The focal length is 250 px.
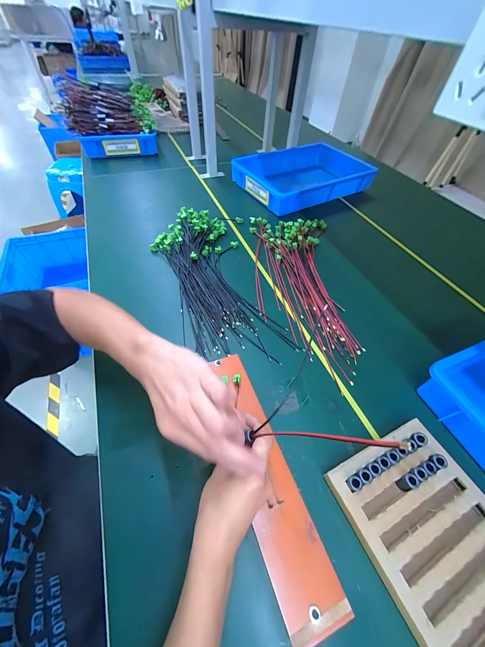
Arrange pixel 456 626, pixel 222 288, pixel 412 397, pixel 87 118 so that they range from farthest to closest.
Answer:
pixel 87 118 → pixel 222 288 → pixel 412 397 → pixel 456 626

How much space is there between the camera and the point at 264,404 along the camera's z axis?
415 mm

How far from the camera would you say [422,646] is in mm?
240

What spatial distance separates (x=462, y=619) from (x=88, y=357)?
4.416 feet

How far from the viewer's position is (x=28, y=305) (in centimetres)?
31.8

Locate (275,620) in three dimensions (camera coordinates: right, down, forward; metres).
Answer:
(0.036, 0.318, 0.264)

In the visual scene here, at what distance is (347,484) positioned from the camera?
1.069 ft

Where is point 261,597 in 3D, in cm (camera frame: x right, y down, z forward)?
(2.1, 30.3, 27.3)

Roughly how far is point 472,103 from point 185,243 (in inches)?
21.43

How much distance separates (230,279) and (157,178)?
0.58 metres

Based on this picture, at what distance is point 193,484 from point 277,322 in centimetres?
31.8

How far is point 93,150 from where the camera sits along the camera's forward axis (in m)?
0.91

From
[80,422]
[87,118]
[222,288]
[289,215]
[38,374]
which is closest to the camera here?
[38,374]

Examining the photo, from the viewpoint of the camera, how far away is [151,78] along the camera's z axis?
1.94m

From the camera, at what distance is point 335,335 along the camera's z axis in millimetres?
501

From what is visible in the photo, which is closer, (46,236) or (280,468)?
(280,468)

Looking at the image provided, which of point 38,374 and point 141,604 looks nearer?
point 141,604

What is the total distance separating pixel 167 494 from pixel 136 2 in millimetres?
1947

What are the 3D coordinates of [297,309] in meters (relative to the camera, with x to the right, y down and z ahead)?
(0.121, -0.030, 0.542)

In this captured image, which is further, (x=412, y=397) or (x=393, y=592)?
(x=412, y=397)

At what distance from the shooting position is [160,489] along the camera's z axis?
1.104 feet

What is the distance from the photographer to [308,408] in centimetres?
41.1

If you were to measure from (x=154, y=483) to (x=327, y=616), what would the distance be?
0.24m
